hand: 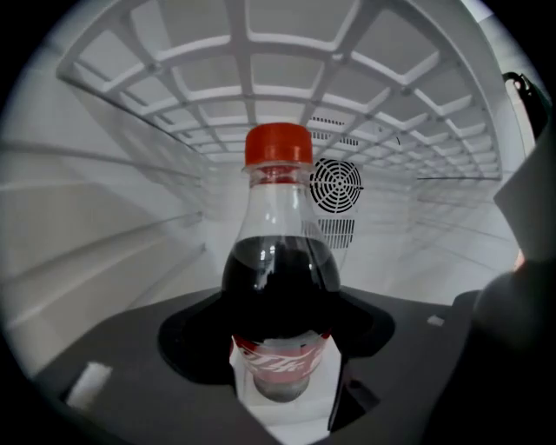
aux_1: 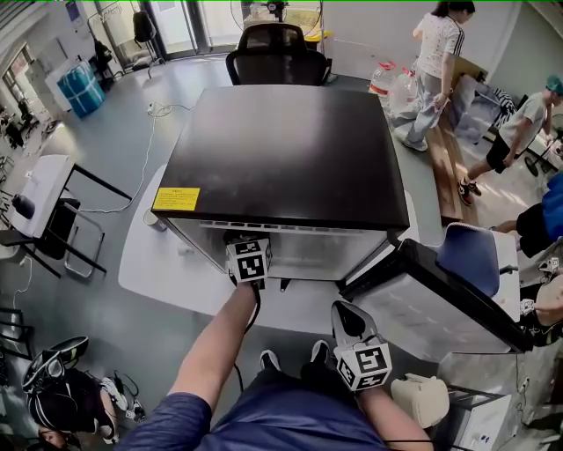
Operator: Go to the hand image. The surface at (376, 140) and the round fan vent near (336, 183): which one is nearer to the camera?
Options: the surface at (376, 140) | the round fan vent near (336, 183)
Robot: the surface at (376, 140)
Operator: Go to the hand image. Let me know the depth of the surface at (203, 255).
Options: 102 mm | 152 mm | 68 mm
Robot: 152 mm
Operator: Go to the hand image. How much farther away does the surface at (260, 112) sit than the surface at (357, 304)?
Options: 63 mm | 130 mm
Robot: 63 mm
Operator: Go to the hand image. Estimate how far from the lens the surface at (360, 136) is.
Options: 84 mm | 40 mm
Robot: 84 mm
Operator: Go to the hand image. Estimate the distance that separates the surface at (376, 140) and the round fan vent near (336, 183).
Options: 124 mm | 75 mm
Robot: 75 mm
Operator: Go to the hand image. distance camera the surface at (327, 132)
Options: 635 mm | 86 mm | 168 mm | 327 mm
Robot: 86 mm
